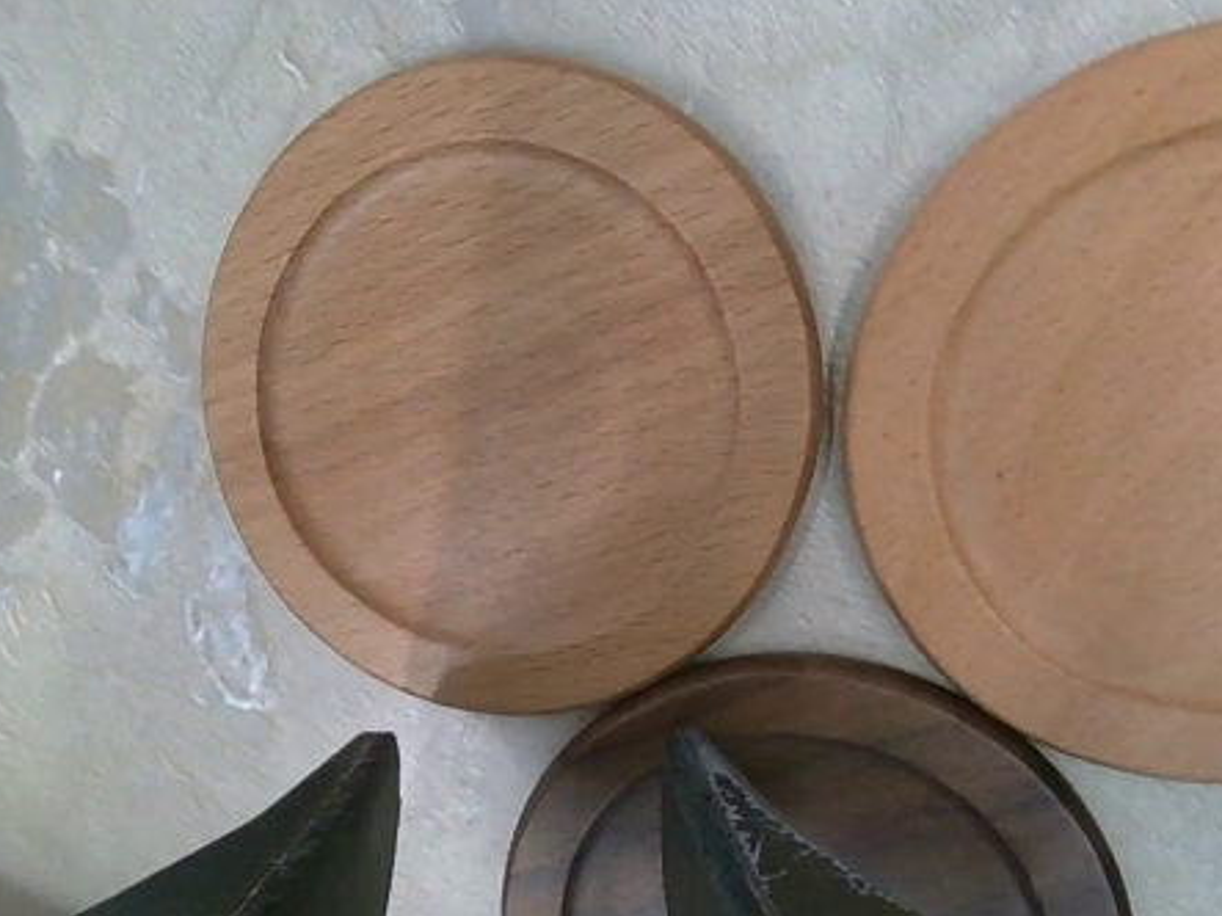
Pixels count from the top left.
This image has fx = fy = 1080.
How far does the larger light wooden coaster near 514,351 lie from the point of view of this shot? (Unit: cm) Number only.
14.4
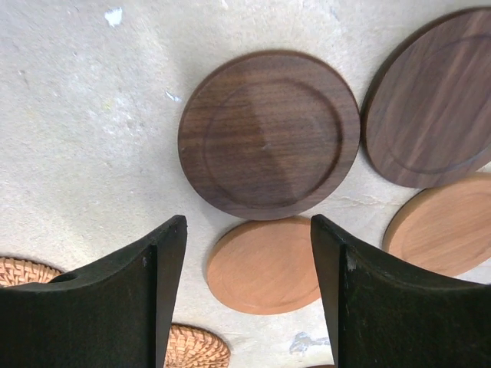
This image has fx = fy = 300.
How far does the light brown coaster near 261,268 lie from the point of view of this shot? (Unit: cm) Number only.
19.6
